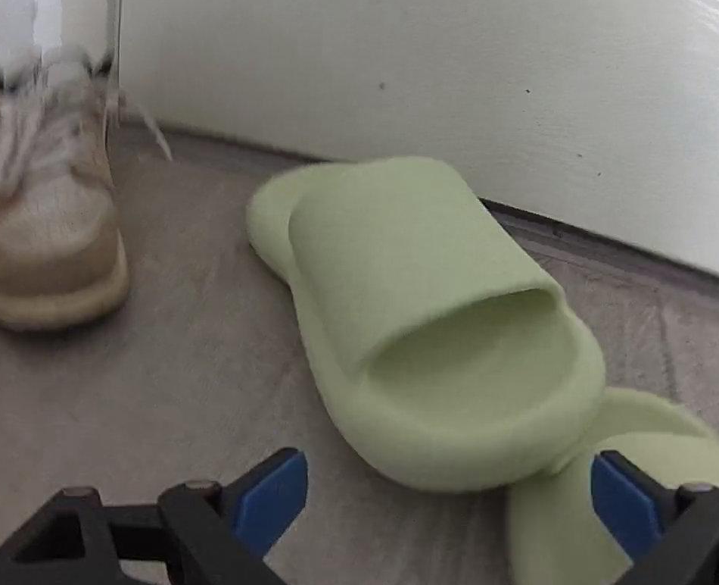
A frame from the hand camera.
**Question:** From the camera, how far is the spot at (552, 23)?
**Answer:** 309 millimeters.

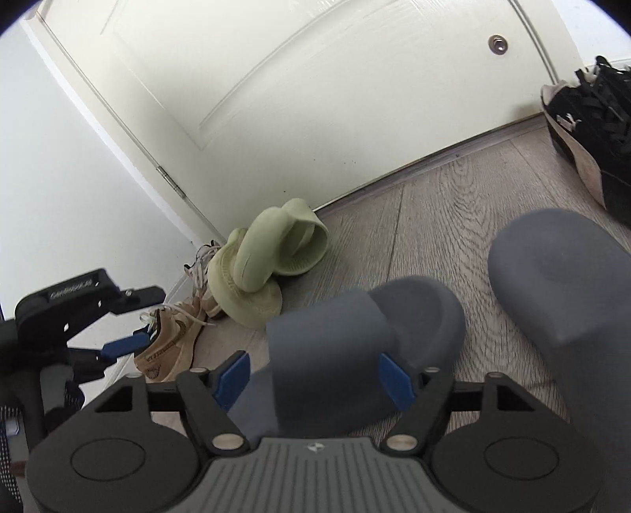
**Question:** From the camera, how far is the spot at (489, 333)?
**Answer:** 169 millimeters.

